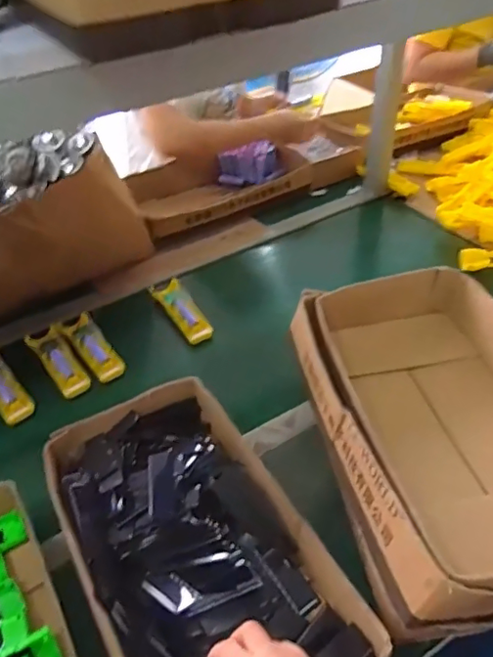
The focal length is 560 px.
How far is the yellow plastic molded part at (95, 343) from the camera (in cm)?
95.1
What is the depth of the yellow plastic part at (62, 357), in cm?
92.7
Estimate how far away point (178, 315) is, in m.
0.999
